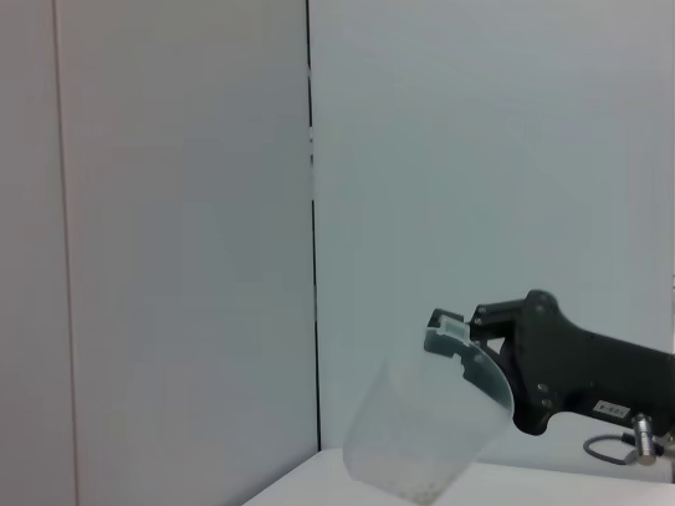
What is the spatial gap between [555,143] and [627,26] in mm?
131

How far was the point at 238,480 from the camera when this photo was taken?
2.485 ft

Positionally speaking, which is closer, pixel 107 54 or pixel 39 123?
pixel 39 123

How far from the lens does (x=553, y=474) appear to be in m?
0.810

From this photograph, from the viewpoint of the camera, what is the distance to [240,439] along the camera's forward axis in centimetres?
76.2

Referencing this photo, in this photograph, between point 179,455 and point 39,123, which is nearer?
point 39,123

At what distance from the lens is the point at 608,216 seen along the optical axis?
0.785 metres

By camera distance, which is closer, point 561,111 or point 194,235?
point 194,235

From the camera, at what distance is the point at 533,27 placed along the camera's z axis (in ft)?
2.619

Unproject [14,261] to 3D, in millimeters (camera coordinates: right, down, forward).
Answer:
(-216, 6, 509)

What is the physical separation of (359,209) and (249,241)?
0.538ft

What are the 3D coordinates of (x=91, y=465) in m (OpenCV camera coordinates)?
(-0.187, 0.162, 0.575)

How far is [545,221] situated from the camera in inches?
31.81

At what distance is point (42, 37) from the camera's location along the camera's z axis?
20.90 inches

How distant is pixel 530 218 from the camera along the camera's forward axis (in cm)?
81.4

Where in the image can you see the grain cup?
(423, 430)

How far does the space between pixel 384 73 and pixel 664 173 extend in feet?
1.029

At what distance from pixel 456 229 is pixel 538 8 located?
0.800ft
